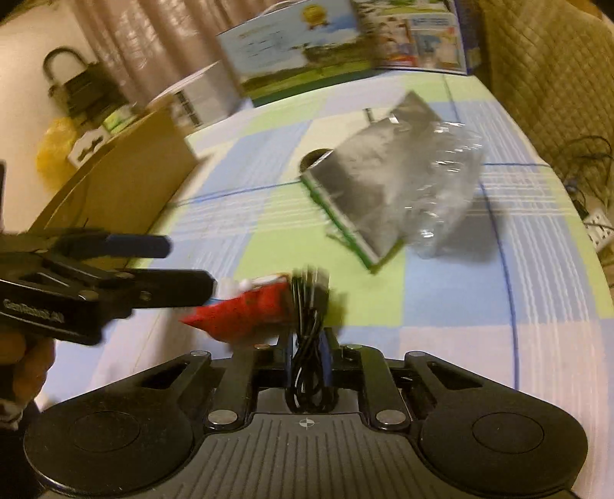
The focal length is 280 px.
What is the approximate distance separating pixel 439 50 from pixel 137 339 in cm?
64.8

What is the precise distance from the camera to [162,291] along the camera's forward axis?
0.121 m

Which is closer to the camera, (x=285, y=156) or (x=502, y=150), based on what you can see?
(x=502, y=150)

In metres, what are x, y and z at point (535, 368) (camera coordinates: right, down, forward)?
(0.136, 0.060, 0.121)

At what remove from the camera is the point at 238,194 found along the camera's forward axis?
351 millimetres

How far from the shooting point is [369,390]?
0.216 feet

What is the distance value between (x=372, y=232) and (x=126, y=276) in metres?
0.158

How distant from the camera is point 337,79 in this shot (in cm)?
50.6

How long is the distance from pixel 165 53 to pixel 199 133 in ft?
4.251

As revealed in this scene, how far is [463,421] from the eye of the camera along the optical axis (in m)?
0.049

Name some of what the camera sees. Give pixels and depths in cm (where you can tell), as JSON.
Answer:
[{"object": "red toy", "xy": [246, 311], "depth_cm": 16.7}, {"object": "coiled black cable", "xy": [307, 303]}, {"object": "bench", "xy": [461, 307], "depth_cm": 16.7}]

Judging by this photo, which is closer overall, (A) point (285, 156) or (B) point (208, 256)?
(B) point (208, 256)

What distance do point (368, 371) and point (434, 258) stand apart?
14.8 cm

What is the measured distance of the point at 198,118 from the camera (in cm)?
60.1

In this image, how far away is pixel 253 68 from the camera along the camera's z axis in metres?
0.500

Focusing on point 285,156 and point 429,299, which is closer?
point 429,299

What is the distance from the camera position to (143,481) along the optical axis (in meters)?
0.033

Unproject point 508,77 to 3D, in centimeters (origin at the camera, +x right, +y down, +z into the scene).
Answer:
(43.5, -40.5, 39.9)
